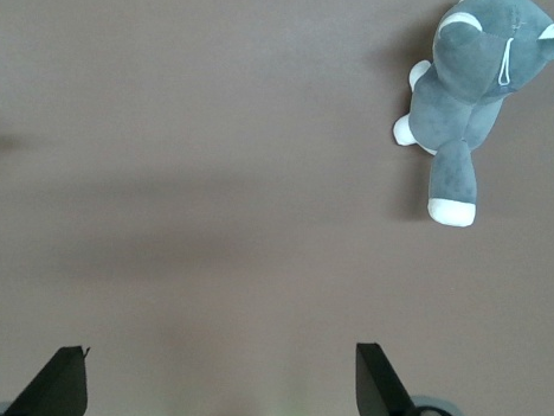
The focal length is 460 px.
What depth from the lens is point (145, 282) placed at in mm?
669

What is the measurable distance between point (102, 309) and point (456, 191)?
51.7 cm

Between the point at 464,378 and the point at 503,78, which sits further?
the point at 464,378

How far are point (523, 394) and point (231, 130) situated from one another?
1.961 ft

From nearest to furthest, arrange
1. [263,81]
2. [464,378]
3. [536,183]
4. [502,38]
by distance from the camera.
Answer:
[502,38] < [263,81] < [536,183] < [464,378]

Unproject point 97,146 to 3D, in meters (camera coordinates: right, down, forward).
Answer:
(-0.249, -0.085, 0.618)

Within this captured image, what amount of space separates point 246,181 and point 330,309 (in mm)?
228

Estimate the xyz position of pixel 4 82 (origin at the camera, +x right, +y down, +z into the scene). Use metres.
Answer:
(-0.372, -0.171, 0.592)

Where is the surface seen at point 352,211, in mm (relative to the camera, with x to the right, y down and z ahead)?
(105, 4, 653)

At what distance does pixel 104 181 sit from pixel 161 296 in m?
0.188

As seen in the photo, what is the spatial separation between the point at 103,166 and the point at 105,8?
0.210m

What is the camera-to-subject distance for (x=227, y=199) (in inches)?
25.33

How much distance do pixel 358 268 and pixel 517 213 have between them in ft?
0.774

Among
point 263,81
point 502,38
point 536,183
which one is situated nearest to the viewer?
point 502,38

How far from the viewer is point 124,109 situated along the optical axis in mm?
607

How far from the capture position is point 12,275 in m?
0.660

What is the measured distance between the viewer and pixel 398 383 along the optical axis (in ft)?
0.411

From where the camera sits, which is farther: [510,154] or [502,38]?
[510,154]

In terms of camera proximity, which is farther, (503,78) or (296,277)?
(296,277)

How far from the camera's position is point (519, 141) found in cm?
63.6

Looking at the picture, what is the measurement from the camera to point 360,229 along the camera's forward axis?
2.165ft

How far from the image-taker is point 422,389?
0.726 metres

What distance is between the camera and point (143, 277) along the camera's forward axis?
0.668m
